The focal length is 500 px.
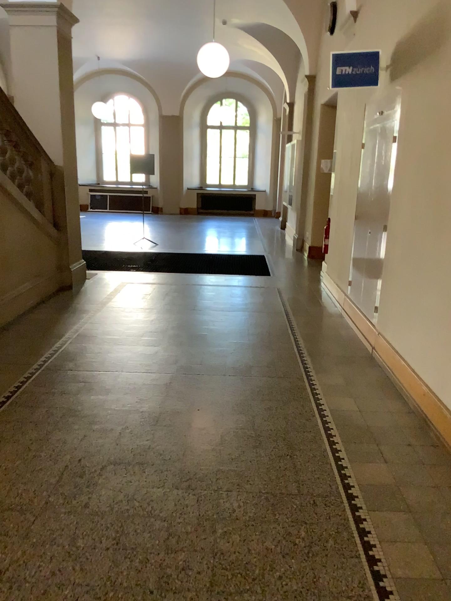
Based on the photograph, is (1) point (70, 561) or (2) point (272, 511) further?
(2) point (272, 511)

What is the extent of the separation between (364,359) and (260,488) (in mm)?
2074

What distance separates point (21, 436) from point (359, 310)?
3.08m

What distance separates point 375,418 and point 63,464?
1.91 m

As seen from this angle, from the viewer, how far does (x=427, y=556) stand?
2049 millimetres

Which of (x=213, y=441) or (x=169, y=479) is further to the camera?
(x=213, y=441)

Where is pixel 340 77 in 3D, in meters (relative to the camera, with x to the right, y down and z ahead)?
(1.03, -1.93, 4.44)

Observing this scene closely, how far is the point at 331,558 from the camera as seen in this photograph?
79.7 inches

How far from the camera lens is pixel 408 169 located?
12.0 feet

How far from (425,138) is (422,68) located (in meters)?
0.49

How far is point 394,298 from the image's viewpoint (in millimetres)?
3631

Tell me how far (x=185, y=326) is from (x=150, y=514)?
8.66 feet

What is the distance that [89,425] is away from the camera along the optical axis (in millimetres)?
3000

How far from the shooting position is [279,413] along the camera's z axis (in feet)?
10.6

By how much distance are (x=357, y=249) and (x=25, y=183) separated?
3.30 meters

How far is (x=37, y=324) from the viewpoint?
471 cm

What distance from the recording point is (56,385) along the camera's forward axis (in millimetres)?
3523

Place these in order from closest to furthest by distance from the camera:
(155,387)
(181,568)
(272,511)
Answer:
1. (181,568)
2. (272,511)
3. (155,387)

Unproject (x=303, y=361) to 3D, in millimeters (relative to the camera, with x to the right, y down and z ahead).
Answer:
(646, 558, 4113)

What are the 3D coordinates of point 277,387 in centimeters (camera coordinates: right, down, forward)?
(38, 68, 364)

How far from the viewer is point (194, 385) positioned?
3648mm

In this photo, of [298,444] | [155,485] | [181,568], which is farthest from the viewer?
[298,444]

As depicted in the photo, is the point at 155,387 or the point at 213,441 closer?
the point at 213,441
